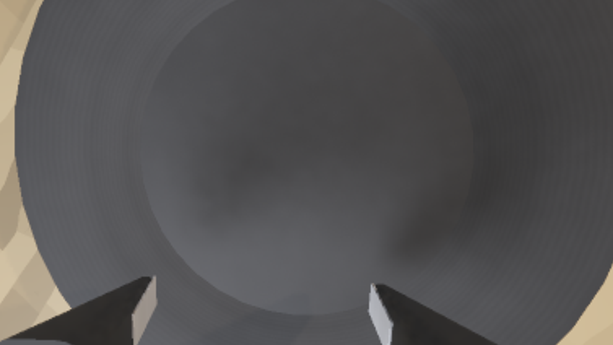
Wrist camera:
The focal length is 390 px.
Straight-line distance, the plate at (x=329, y=116) to the spot at (x=64, y=262)?
141 millimetres
how far is it the spot at (x=223, y=217) to the spot at (x=436, y=61)
115 millimetres
How far from the spot at (x=392, y=17) is the spot at (x=400, y=114)?
40 millimetres
If I'm looking through this camera, how far away is the plate at (x=329, y=116)?
173 millimetres
Please report the distance between the lens and the spot at (x=400, y=114).
172 millimetres
Please compute the straight-line distance between the spot at (x=452, y=80) and the spot at (x=260, y=236).
107 millimetres
What is the depth value of the spot at (x=436, y=61)?
168 millimetres
